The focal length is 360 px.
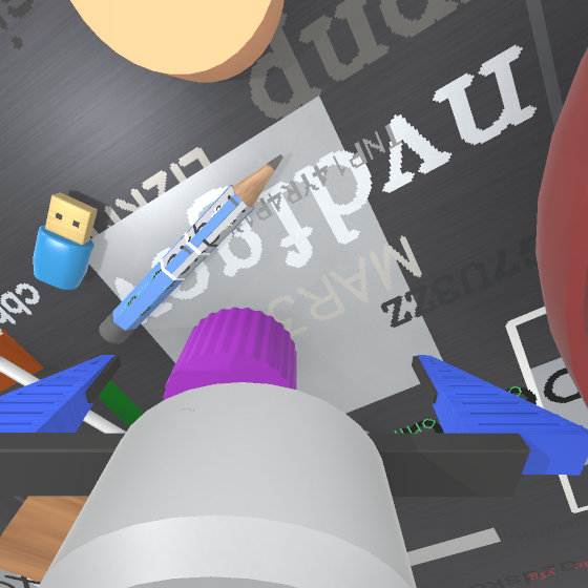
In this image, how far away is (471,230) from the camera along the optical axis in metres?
0.121

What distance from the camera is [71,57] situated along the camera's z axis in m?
0.100

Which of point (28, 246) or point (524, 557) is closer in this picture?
point (28, 246)

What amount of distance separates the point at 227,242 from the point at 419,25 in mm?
82

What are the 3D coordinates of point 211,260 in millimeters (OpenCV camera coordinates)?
(-29, -12, 127)

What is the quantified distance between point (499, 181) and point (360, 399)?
0.316 feet

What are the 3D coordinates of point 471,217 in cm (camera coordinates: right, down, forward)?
(5.8, -2.5, 11.9)

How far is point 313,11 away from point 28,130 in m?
0.089

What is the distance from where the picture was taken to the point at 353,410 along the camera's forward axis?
15.7 cm

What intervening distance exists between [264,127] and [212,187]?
0.080ft

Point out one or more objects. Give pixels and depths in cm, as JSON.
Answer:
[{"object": "pencil", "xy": [187, 253], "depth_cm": 11.6}, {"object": "block", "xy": [38, 534], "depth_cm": 15.5}, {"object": "cap", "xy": [235, 353], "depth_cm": 11.0}, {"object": "plug", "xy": [64, 243], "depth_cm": 11.4}]

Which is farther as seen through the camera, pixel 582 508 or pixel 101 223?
pixel 582 508

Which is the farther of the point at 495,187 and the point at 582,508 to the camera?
the point at 582,508

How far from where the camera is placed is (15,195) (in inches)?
4.63

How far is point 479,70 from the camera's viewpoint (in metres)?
0.100

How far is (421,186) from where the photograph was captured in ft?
0.376

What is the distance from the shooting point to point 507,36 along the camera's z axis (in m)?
0.097

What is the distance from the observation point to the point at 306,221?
4.73 inches
